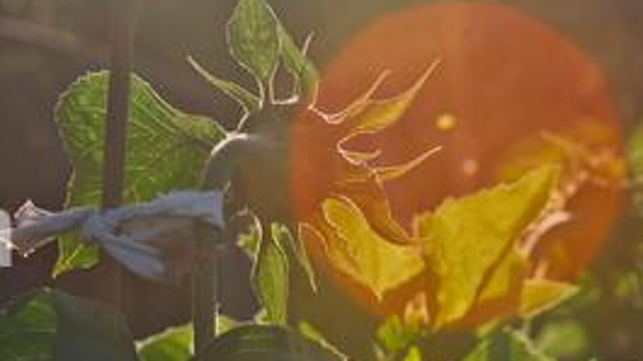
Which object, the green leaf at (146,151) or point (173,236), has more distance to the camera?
green leaf at (146,151)
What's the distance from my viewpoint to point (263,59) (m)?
2.24
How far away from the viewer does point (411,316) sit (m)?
2.52
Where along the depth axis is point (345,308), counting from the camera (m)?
2.46
